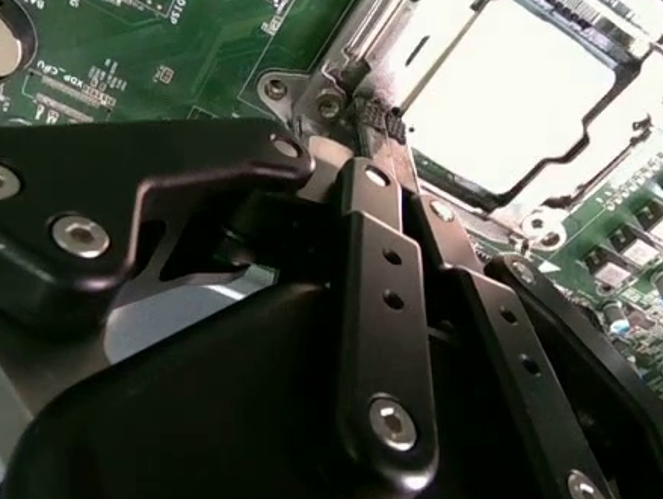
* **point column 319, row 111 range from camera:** 14.8cm
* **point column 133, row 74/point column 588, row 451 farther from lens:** point column 133, row 74
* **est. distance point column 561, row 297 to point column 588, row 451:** 5.0cm
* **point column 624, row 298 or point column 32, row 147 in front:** point column 32, row 147
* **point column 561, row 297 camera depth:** 12.6cm
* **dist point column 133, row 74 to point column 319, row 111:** 4.7cm
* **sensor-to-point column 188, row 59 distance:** 14.4cm
